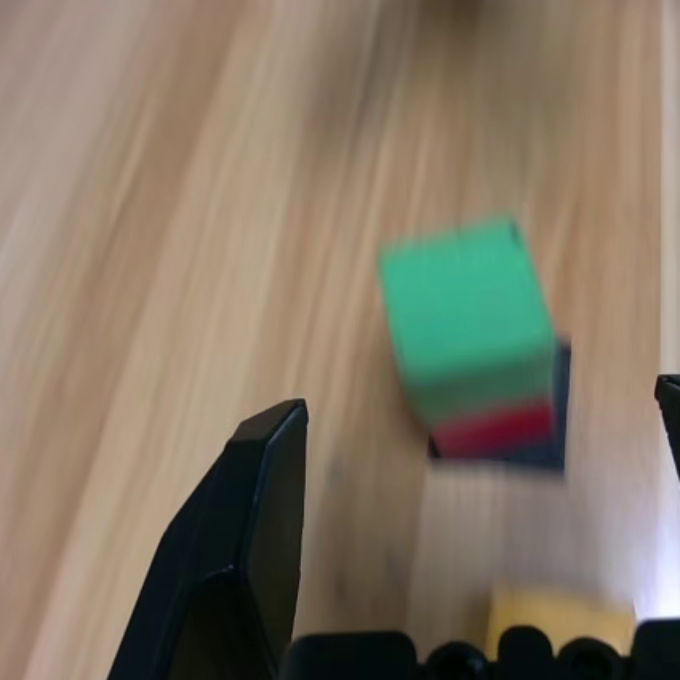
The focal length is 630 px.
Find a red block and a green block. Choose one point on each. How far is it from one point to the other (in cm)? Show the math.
Red block: at (504, 429), depth ≈ 21.5 cm
Green block: at (464, 301), depth ≈ 17.5 cm
Offset across the image ≈ 4.2 cm
Depth offset = 21.5 - 17.5 = 4.0 cm
Straight-line distance = sqrt(offset across the image^2 + depth offset^2) = sqrt(4.2^2 + 4.0^2) = 5.8 cm
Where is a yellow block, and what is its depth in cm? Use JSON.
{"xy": [583, 613], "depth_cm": 19.3}
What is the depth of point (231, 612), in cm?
8.0
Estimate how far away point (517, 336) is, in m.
0.169
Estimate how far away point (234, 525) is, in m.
0.084
